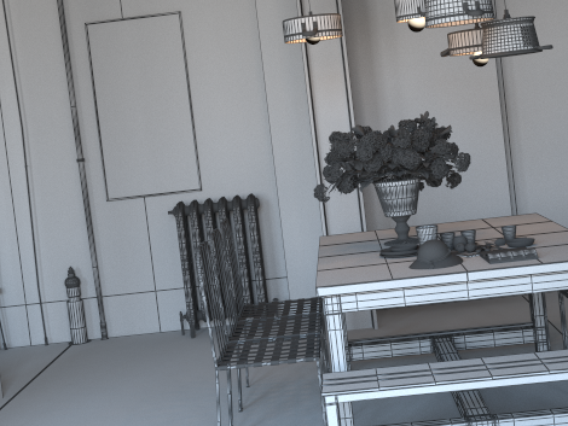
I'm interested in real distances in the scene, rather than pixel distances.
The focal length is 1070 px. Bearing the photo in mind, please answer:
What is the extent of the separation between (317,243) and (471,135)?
4.43ft

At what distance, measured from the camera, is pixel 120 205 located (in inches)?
314

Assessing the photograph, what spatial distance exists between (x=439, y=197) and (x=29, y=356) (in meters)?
3.15

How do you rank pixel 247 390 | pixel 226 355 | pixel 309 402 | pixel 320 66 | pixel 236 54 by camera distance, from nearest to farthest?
pixel 226 355
pixel 309 402
pixel 247 390
pixel 320 66
pixel 236 54

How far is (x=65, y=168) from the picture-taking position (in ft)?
26.2

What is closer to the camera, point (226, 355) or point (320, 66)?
point (226, 355)

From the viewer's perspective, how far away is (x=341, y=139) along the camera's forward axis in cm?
550

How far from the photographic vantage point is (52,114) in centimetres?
794

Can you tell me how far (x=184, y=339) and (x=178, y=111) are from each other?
1669mm

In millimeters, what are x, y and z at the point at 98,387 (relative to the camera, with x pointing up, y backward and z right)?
(-1057, -6508, -1122)

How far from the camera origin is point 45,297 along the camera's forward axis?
8.07 metres

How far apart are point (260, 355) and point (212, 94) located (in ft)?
11.4

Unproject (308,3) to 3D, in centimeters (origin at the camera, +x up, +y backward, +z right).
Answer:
(142, -716, 17)

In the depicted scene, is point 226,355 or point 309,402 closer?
point 226,355

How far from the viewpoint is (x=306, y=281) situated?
781cm

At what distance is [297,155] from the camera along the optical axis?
7.72 metres

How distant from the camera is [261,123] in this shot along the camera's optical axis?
788 cm

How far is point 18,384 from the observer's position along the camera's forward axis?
685 cm

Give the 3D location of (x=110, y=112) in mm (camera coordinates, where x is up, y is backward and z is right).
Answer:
(745, -7908, -1287)

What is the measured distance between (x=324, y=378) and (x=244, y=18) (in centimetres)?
420

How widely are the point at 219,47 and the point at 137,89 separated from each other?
0.69 m

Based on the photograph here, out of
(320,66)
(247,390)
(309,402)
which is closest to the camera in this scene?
(309,402)
